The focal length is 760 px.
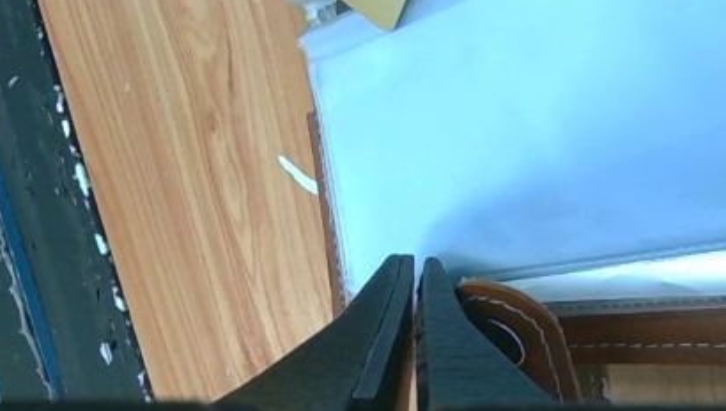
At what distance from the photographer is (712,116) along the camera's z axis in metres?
0.107

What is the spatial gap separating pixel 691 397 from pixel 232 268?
132 mm

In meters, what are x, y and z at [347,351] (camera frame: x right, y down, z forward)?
(-0.002, 0.018, 0.096)

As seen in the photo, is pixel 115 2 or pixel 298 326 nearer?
pixel 298 326

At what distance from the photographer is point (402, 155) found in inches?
6.06

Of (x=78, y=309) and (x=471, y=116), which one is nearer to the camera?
(x=471, y=116)

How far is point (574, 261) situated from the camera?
0.127 metres

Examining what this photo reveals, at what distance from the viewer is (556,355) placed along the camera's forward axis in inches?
4.90

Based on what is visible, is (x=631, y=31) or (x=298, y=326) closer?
(x=631, y=31)

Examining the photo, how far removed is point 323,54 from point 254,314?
0.088 metres

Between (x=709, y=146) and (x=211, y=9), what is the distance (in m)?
0.141

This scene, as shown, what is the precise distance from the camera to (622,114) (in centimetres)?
11.8

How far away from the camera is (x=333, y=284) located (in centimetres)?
19.1

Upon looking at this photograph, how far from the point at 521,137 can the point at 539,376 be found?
4.1 cm

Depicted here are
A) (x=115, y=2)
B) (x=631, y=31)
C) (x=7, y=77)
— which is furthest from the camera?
(x=7, y=77)

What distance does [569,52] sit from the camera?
0.123m

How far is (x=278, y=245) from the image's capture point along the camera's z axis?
20.8 centimetres

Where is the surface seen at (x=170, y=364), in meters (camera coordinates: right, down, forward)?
(-0.062, 0.051, 0.258)

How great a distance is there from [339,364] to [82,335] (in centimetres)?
22.9

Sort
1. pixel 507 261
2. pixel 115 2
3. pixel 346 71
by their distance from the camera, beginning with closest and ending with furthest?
pixel 507 261
pixel 346 71
pixel 115 2

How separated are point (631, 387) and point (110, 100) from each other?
0.595 ft

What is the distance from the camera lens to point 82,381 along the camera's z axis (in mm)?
302

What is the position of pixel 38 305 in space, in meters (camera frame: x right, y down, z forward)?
(-0.125, 0.039, 0.313)
